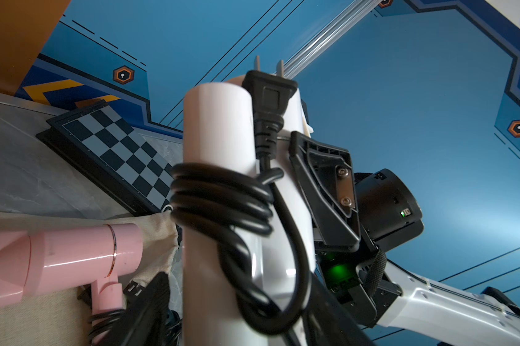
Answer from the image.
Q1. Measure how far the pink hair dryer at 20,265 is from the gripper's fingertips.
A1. 24.3 centimeters

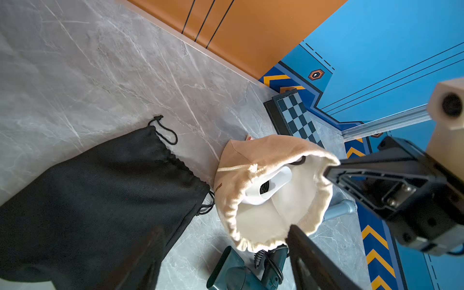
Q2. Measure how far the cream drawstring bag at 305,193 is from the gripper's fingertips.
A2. 18.3 centimeters

